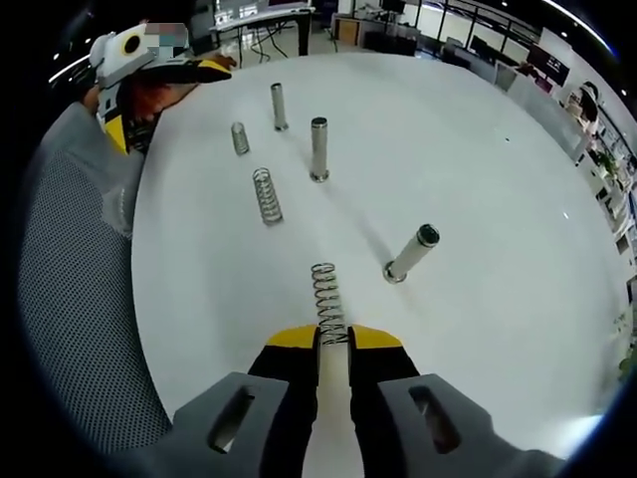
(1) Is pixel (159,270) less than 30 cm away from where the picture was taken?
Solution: Yes
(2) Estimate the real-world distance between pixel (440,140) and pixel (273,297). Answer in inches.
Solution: 10.5 in
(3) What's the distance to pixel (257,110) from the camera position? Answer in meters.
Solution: 0.253 m
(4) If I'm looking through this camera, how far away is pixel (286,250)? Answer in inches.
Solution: 5.9 in
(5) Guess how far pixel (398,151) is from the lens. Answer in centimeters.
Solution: 20.8 cm
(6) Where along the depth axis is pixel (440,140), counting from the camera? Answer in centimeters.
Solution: 22.9 cm
